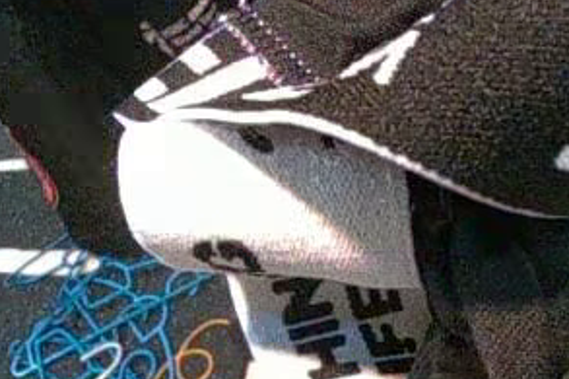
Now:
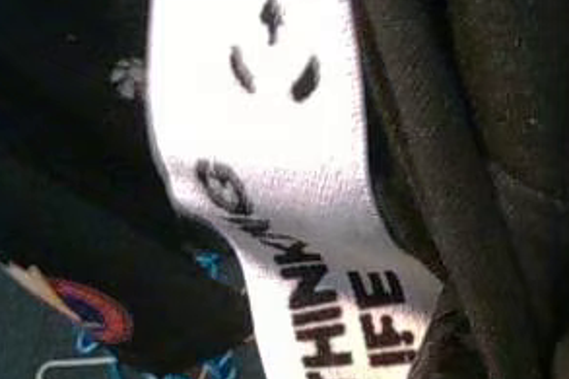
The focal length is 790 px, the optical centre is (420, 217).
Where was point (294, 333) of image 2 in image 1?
moved
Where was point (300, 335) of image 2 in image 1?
moved
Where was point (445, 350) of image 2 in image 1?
on the gripper
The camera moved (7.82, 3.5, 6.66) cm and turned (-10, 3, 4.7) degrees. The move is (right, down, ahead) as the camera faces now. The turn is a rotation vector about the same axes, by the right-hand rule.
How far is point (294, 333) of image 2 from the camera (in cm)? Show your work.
Match in image 1: it moved, so can't triangulate
Depth: about 12.8 cm
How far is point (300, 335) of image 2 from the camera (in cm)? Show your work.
Match in image 1: it moved, so can't triangulate
Depth: about 12.8 cm
